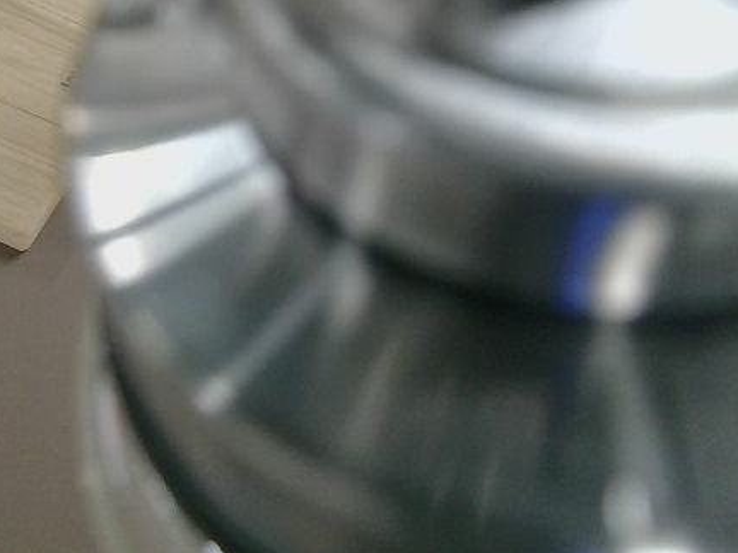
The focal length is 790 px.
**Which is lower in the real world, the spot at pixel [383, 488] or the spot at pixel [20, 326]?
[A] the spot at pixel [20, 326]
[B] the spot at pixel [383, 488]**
A

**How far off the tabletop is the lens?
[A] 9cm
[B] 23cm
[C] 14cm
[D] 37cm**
D

